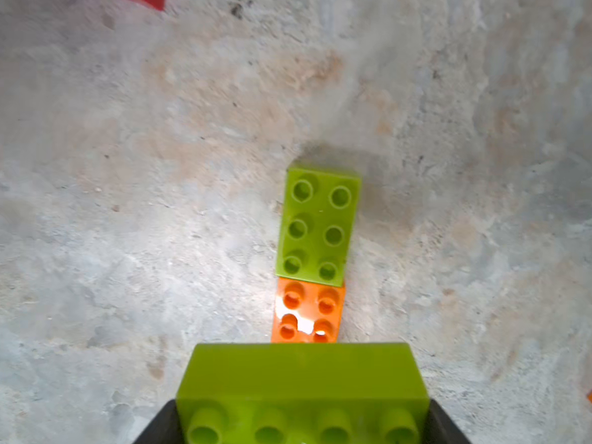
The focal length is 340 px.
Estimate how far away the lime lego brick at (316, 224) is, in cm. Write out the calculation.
True size ~ 4.9 cm
Edges: (307, 281), (325, 170)
Apparent size = sqrt((325 - 307)**2 + (281 - 170)**2) = 112 px
Distance = focal length * true size / apparent size = 340 * 4.9 / 112 = 14.9 cm
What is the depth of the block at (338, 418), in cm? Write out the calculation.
True size ~ 6.2 cm
Edges: (180, 418), (425, 418)
Apparent size = 425 - 180 = 245 px
Distance = focal length * true size / apparent size = 340 * 6.2 / 245 = 8.6 cm
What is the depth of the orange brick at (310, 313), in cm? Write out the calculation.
True size ~ 3.2 cm
Edges: (274, 309), (340, 317)
Apparent size = sqrt((340 - 274)**2 + (317 - 309)**2) = 66 px
Distance = focal length * true size / apparent size = 340 * 3.2 / 66 = 16.5 cm
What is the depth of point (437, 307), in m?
0.177
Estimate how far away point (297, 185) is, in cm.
14.7
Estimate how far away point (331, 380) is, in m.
0.088
